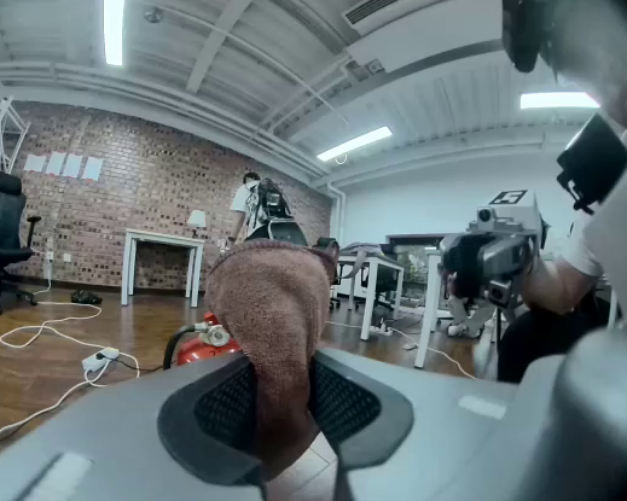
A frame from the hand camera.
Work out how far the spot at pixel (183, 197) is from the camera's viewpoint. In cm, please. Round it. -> 200 cm
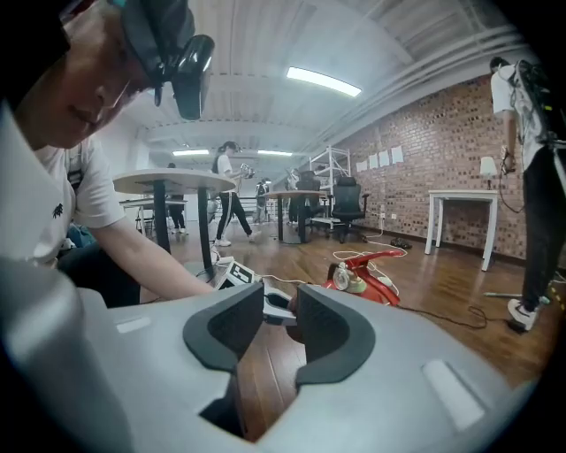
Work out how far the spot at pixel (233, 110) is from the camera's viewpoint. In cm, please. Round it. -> 247 cm
